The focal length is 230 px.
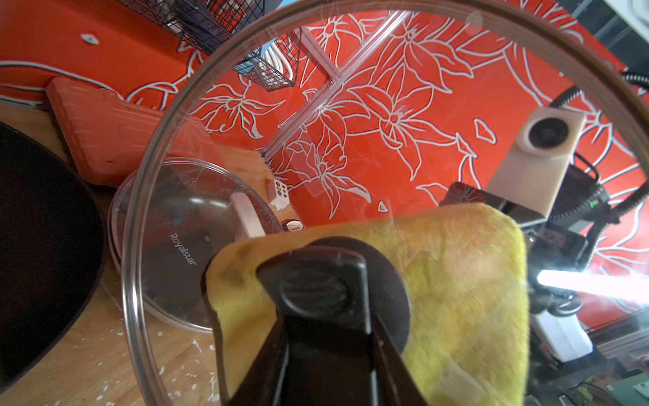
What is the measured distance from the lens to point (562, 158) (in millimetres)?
174

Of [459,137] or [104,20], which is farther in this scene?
[459,137]

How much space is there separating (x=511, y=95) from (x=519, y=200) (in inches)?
24.67

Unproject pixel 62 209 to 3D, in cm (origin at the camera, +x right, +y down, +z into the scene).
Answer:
(-31.8, 0.7, 28.5)

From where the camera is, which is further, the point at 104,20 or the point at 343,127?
the point at 343,127

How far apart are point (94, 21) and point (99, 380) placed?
18.68 inches

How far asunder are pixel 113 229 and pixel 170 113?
9.91 inches

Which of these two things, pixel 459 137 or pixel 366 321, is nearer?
pixel 366 321

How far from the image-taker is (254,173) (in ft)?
2.582

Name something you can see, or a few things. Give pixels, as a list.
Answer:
- black knob (323, 282)

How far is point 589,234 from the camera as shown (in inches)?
8.98

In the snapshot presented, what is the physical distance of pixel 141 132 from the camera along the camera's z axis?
1.444ft

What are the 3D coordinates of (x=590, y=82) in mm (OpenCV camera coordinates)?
(97, -41, 80)

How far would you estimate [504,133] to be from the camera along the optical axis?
644 mm

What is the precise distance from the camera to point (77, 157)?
34.5 cm

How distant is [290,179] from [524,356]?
864 millimetres

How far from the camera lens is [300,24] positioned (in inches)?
4.54

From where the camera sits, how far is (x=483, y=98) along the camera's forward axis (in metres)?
0.658
